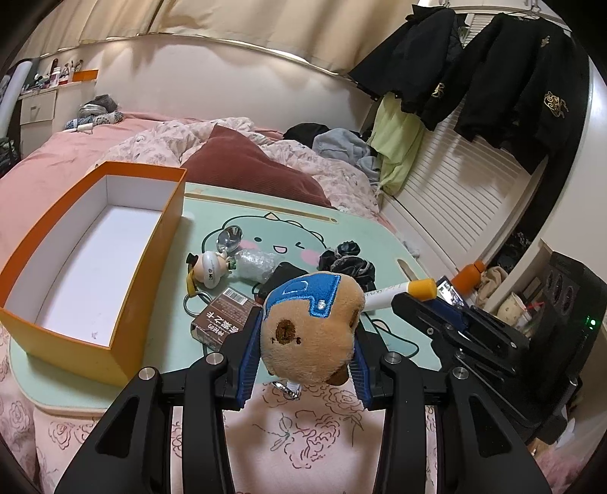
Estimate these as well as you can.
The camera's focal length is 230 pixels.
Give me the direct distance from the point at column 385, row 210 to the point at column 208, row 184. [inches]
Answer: Approximately 37.4 in
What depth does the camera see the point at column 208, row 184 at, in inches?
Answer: Approximately 14.9 in
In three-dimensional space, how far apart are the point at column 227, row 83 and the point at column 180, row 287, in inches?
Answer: Approximately 52.7 in
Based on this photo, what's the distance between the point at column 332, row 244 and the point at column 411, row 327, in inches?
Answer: Approximately 6.8 in
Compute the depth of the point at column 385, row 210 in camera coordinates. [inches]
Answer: Approximately 44.0 in
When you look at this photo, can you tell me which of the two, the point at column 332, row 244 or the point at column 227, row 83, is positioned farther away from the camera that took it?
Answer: The point at column 227, row 83
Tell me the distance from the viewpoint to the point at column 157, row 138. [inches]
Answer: Approximately 23.1 in
